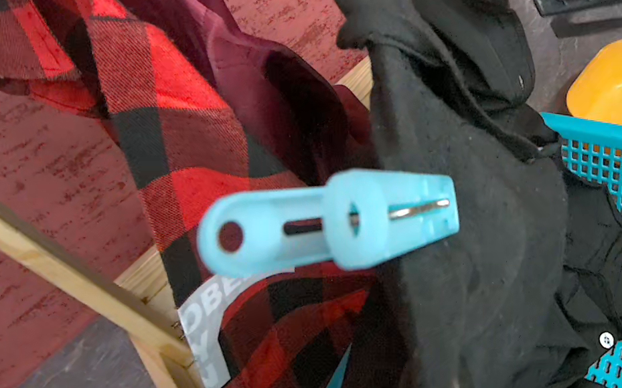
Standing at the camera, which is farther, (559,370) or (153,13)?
(559,370)

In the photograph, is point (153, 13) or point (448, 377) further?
point (153, 13)

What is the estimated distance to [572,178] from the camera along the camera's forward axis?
0.422m

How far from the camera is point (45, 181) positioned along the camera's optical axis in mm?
627

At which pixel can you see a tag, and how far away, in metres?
[207,325], 0.300 metres

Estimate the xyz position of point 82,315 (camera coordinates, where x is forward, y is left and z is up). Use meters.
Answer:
(0.731, 0.284, -0.141)

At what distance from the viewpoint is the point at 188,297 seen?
11.23 inches

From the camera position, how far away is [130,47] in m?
0.208

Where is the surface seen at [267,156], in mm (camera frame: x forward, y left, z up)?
(252, 20, 20)

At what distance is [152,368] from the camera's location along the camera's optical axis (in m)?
0.548

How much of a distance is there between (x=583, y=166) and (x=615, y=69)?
0.188 metres

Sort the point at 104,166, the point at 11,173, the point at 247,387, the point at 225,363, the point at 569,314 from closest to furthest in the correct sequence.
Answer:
the point at 225,363
the point at 247,387
the point at 569,314
the point at 11,173
the point at 104,166

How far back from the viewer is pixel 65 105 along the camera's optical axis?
35.4 centimetres

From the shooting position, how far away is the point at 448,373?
0.079 m

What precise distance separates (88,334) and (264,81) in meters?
0.552

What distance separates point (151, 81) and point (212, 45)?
0.032m

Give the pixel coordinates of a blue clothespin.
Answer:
(332, 227)

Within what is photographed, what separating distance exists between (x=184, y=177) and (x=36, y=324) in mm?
553

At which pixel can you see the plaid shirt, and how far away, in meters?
(158, 116), 0.226 meters

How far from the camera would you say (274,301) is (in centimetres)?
34.2
